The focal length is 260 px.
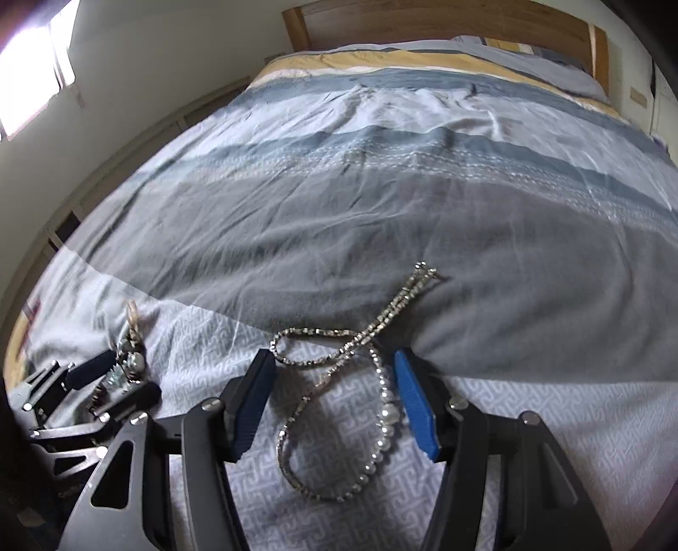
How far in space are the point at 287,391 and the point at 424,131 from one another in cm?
28.6

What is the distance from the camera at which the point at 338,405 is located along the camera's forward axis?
3.90 inches

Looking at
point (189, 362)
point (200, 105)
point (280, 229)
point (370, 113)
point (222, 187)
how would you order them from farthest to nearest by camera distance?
point (200, 105), point (370, 113), point (222, 187), point (280, 229), point (189, 362)

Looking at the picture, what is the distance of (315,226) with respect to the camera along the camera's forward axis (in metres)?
0.17

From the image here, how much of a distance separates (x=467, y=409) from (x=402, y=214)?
0.408ft

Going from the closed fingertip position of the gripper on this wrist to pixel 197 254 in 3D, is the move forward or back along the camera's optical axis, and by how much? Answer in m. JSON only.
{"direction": "forward", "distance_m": 0.053}

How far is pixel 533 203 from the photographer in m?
0.15

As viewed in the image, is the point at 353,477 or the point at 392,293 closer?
the point at 353,477

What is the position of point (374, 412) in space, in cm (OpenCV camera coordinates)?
(1.5, 5.1, 9.4)

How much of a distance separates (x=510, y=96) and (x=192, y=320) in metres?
0.69

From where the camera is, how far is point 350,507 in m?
0.07

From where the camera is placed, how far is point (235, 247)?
0.17m

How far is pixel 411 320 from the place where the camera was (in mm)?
115

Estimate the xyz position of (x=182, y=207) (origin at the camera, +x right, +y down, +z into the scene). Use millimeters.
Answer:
(-172, -87, 246)

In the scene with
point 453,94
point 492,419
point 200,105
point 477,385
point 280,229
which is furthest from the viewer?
point 200,105

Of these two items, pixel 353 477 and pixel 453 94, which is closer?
pixel 353 477

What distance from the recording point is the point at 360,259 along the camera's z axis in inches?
5.63

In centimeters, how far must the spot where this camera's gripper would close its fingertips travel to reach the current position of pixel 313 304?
3.0

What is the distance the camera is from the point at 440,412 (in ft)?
0.23

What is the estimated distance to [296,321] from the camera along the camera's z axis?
0.13 metres

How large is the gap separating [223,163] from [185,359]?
280mm

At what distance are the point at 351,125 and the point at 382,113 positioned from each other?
0.06 metres

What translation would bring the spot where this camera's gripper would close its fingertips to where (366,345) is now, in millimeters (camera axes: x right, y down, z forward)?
(13, -10, -16)

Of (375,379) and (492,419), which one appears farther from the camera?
(375,379)

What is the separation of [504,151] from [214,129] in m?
0.61

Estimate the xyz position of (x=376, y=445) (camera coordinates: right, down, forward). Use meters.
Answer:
(0.016, 0.061, 0.086)

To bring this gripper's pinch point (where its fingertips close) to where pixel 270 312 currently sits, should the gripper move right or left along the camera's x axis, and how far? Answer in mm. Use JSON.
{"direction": "left", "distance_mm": 35}
